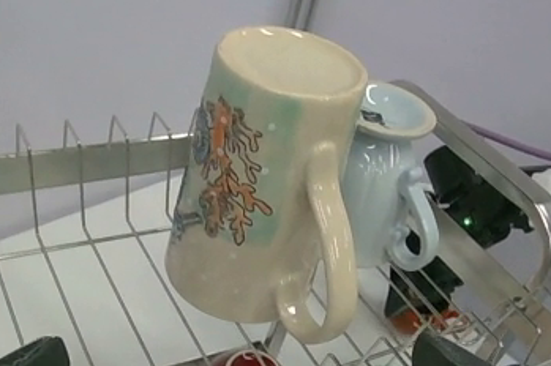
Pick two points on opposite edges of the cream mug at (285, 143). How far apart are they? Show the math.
Physical span ≈ 15.4 cm
Edges: (253, 322), (306, 33)
Span in pixels = √((306 − 253)² + (322 − 33)²) = 294 px
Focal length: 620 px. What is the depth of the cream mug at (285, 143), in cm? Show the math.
Distance from the camera = focal length × physical span ÷ span in pixels = 620 × 15.4 ÷ 294 = 32.5 cm
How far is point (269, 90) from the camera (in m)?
0.267
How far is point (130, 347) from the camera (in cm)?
74.7
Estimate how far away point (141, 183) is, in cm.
97.1
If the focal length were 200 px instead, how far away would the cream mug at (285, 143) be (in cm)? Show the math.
Distance from the camera = focal length × physical span ÷ span in pixels = 200 × 15.4 ÷ 294 = 10.5 cm
